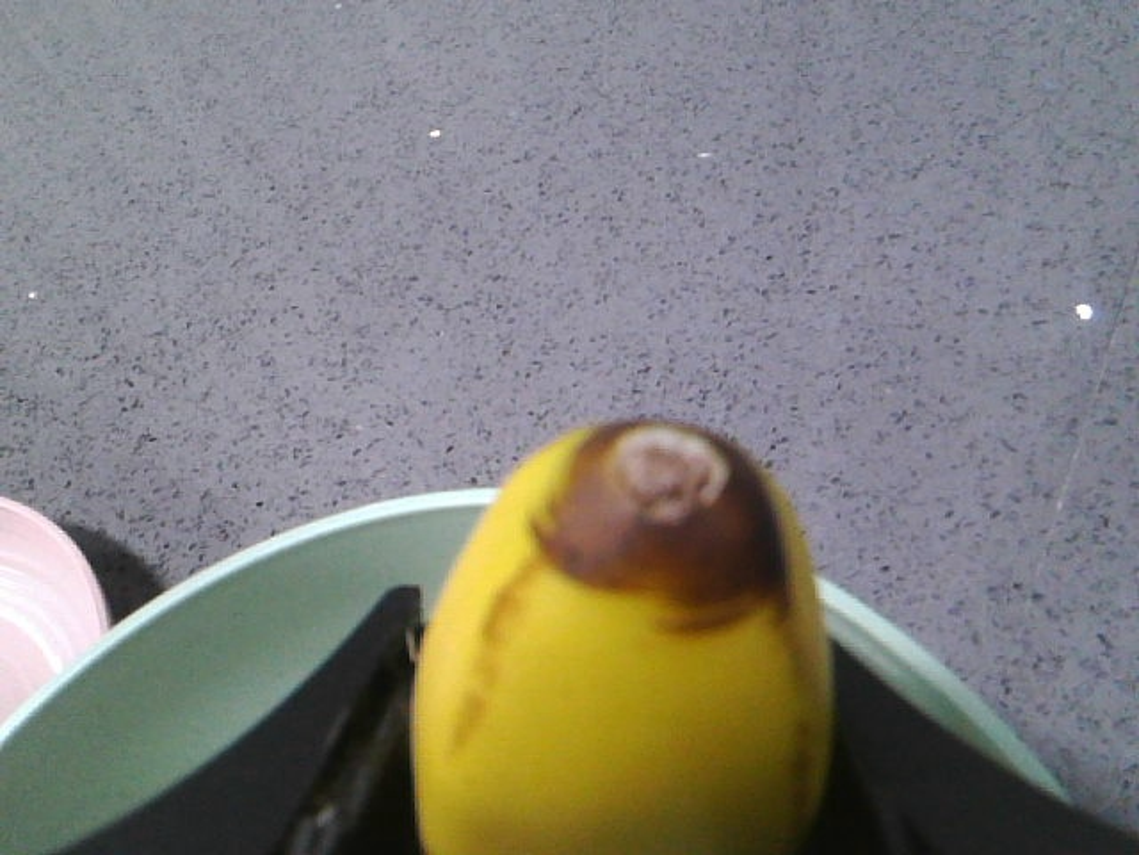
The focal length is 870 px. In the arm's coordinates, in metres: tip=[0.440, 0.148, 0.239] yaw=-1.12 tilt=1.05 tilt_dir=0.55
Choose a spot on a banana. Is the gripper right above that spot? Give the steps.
Banana: pixel (623, 677)
Spot straight below the gripper: (586, 647)
Error right in the image ≈ 0.010 m
Error up in the image ≈ -0.021 m
Image right, in the arm's axes = (cos(yaw), sin(yaw)) = (cos(-1.12), sin(-1.12)) = (0.436, -0.900)
Image up, in the arm's axes = (-sin(yaw), cos(yaw)) = (0.900, 0.436)
Move = error right × image right + error up × image up = 0.010 × (0.436, -0.900) + (-0.021) × (0.900, 0.436) = (-0.015, -0.018) m
Goal = tip + move = (0.440, 0.148) + (-0.015, -0.018) = (0.425, 0.130) m
Distance to move = √((-0.015)² + (-0.018)²) = 0.023 m
Lined up (within 0.02 m)? 0.023 ≥ 0.02, so no
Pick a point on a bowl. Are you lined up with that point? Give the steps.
Bowl: pixel (216, 651)
Spot straight below the gripper: (586, 647)
Error right in the image ≈ -0.078 m
Error up in the image ≈ 0.022 m
Image right, in the arm's axes = (cos(yaw), sin(yaw)) = (cos(-1.12), sin(-1.12)) = (0.436, -0.900)
Image up, in the arm's axes = (-sin(yaw), cos(yaw)) = (0.900, 0.436)
Move = error right × image right + error up × image up = -0.078 × (0.436, -0.900) + 0.022 × (0.900, 0.436) = (-0.014, 0.080) m
Goal = tip + move = (0.440, 0.148) + (-0.014, 0.080) = (0.426, 0.228) m
Distance to move = √((-0.014)² + 0.080²) = 0.081 m
Lined up (within 0.02 m)? 0.081 ≥ 0.02, so no
